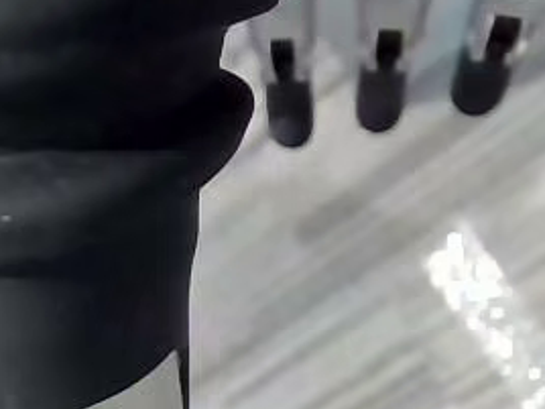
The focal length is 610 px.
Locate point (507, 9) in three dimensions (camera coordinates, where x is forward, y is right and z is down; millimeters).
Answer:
(134, 53, -44)

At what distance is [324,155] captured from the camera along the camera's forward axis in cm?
67.7

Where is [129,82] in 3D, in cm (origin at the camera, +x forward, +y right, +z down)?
(4.8, -1.1, -0.9)

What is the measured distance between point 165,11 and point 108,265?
0.88 inches

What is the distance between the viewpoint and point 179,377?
0.283 feet

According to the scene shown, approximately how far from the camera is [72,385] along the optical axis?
2.50 inches

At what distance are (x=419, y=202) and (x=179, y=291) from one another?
55.2 centimetres

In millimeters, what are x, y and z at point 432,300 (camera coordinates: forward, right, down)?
(613, 163, 96)

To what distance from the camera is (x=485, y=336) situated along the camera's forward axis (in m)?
0.58

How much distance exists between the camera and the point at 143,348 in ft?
0.22

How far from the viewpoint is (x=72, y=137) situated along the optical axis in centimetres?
4.9

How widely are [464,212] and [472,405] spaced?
0.19 meters

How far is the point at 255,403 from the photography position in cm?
68.7

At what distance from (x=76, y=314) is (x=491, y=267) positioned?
57.1cm

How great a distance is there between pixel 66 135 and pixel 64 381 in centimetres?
2.7

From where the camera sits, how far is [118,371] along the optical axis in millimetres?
65

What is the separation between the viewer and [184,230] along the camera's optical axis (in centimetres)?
6.2

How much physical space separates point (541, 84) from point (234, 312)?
0.41m
